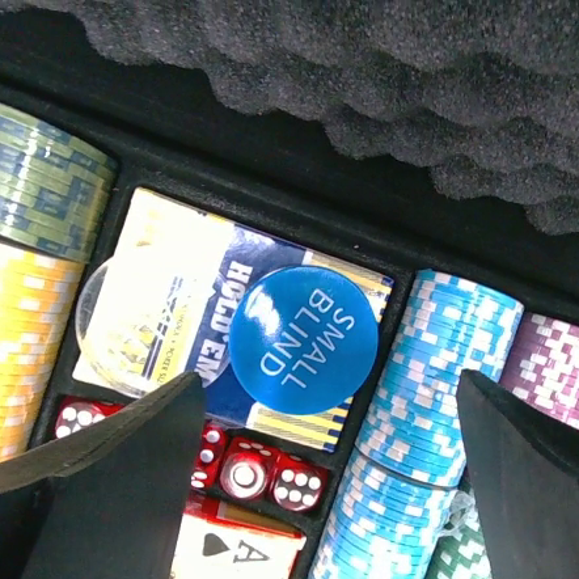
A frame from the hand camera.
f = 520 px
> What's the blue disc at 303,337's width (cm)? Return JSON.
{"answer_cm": 4.6}
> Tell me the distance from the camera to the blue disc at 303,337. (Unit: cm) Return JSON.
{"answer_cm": 16.1}
